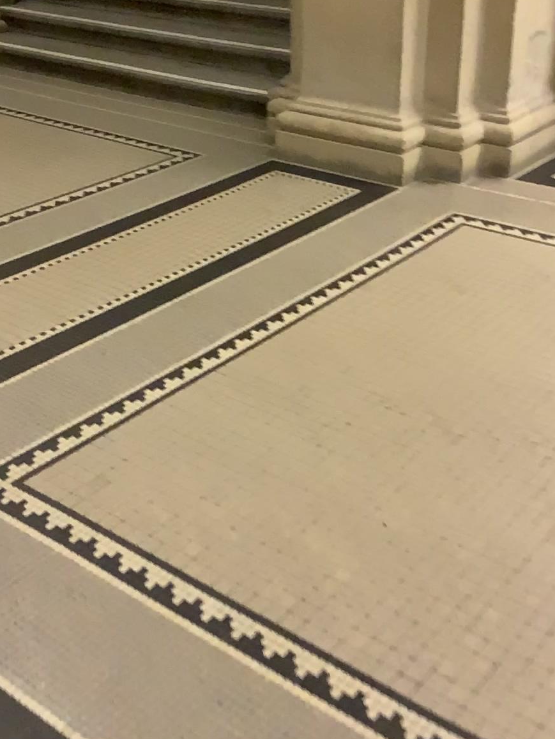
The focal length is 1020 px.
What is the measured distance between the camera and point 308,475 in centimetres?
253

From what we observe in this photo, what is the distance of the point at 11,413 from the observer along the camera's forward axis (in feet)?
9.17

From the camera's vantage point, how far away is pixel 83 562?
7.43ft

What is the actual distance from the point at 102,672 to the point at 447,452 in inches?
41.7

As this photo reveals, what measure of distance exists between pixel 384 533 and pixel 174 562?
0.48m

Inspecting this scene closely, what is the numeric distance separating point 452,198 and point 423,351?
1.40 m

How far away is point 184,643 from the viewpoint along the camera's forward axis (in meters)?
2.04

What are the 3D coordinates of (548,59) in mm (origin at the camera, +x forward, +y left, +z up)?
(4498, -1215, 1391)

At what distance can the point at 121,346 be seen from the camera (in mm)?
3130

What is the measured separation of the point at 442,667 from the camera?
6.46ft

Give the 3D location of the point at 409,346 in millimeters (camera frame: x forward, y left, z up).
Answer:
(3101, -399, 70)

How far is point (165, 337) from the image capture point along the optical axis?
318 centimetres

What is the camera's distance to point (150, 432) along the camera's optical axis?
2711mm

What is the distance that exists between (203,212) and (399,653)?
2.52 m

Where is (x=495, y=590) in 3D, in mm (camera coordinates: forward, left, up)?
(2154, -451, -457)

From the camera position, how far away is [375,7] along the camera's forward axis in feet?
14.0
